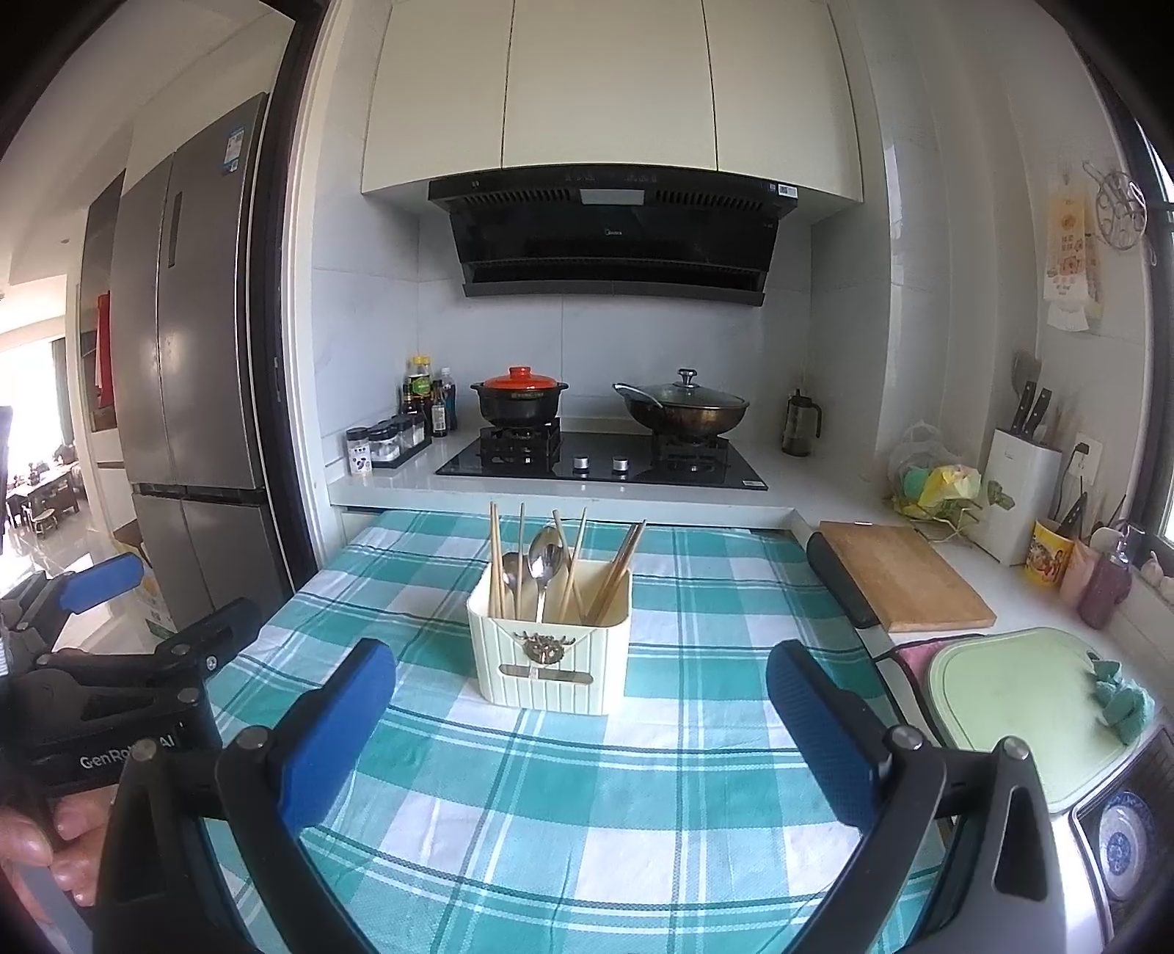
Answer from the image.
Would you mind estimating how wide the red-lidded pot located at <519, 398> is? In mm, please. I'd estimate 202 millimeters.
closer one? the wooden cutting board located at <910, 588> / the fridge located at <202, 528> That would be the wooden cutting board.
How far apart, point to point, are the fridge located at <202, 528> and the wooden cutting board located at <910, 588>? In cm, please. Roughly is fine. Estimated: 163 centimeters.
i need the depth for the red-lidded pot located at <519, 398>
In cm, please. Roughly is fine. Its depth is about 106 centimeters.
